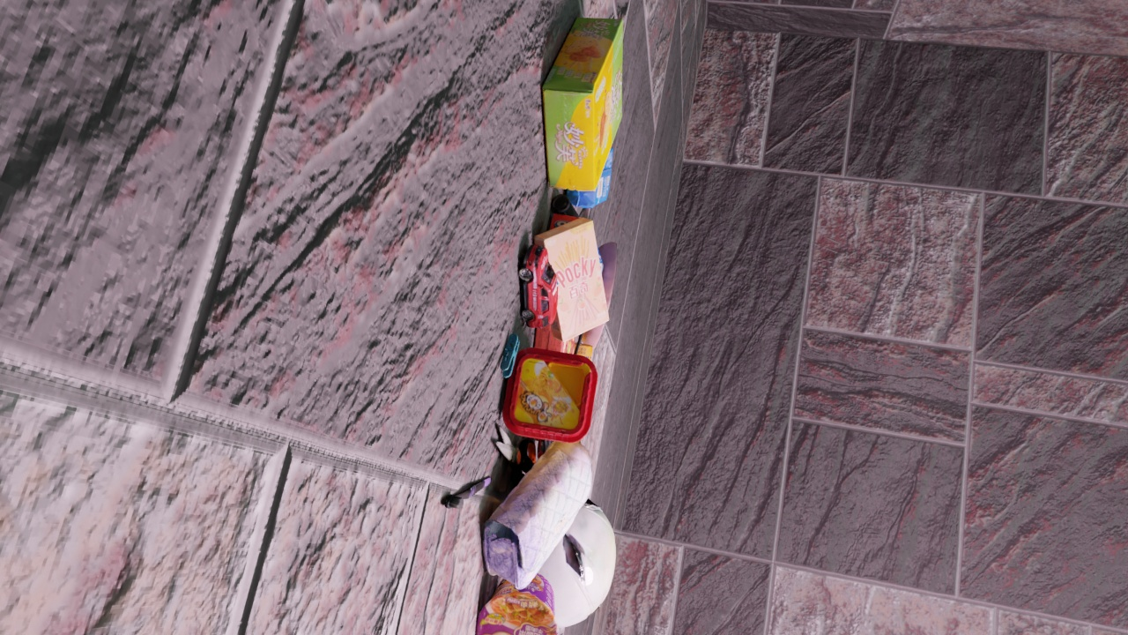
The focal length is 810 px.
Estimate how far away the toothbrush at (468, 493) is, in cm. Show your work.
Opposite edges: (442, 504), (491, 478)
Physical size across the view ≈ 6.5 cm
Size in the image = √((491 - 442)² + (504 - 478)²) = 55 px
Distance from the camera = focal length · physical size / size in the image = 810 · 6.5 / 55 = 95.7 cm
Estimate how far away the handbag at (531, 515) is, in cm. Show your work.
Opposite edges: (582, 445), (490, 574)
Physical size across the view ≈ 21.7 cm
Size in the image = √((582 - 490)² + (574 - 445)²) = 158 px
Distance from the camera = focal length · physical size / size in the image = 810 · 21.7 / 158 = 111.2 cm
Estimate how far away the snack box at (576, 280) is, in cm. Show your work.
Opposite edges: (561, 226), (590, 330)
Physical size across the view ≈ 15.1 cm
Size in the image = √((590 - 561)² + (330 - 226)²) = 108 px
Distance from the camera = focal length · physical size / size in the image = 810 · 15.1 / 108 = 113.2 cm
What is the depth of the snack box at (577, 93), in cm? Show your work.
Opposite edges: (583, 17), (580, 191)
Physical size across the view ≈ 24.1 cm
Size in the image = √((583 - 580)² + (191 - 17)²) = 174 px
Distance from the camera = focal length · physical size / size in the image = 810 · 24.1 / 174 = 112.2 cm
